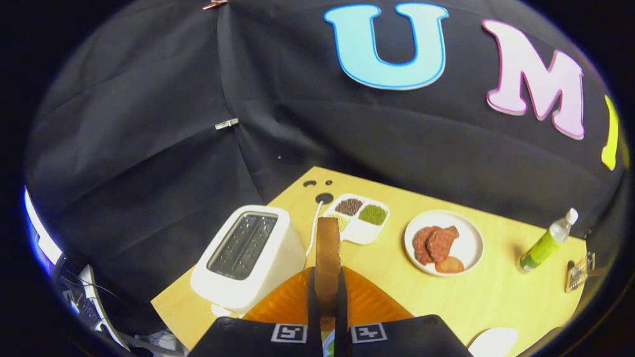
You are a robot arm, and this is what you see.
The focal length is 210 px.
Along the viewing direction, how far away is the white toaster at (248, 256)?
28.1 cm.
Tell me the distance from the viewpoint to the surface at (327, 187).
70.2 cm.
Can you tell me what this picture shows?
A fisheye view from a gripper over a light wooden table with a white toaster, a plate of meat-like food, a divided dish and a bottle, in front of a black cloth backdrop with colourful letters.
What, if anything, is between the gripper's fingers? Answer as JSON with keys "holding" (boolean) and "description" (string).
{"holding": true, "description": "a flat brown piece seen edge-on, possibly a slice of bread"}
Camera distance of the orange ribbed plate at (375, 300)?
8.8 cm.
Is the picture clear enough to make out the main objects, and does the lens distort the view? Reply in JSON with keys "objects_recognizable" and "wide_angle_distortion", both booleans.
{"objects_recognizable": true, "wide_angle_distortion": true}
